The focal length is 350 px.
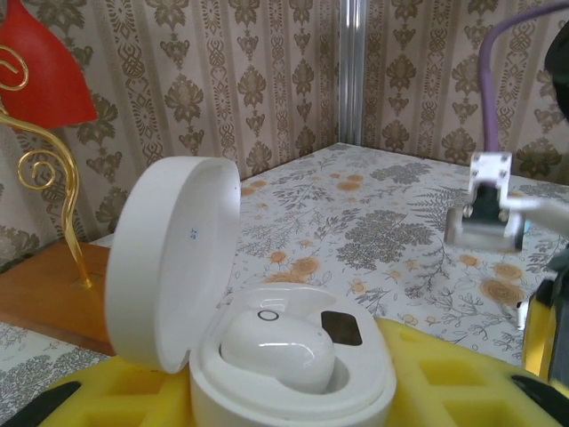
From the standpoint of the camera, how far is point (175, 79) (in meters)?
0.519

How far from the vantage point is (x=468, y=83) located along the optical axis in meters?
0.654

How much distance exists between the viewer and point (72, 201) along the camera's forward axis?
1.103ft

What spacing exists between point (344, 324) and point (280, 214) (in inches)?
17.40

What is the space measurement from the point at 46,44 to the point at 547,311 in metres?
0.469

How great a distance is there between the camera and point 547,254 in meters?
0.395

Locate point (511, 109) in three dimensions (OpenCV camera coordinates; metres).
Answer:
(0.406, -0.188, 0.620)

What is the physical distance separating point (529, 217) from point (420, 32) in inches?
24.63

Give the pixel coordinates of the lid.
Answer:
[170,258]

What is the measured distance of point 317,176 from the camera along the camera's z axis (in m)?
0.651

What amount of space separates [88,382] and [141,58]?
0.509m

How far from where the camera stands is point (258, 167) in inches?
27.23

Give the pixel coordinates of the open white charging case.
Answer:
[293, 391]

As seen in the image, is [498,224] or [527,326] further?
[527,326]

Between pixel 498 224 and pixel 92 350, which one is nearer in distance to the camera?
pixel 498 224

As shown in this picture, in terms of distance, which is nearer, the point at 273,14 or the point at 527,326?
the point at 527,326

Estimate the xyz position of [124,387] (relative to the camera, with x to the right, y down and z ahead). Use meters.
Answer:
(-0.030, 0.032, 0.064)

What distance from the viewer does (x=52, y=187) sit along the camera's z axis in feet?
1.438

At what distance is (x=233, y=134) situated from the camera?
625mm
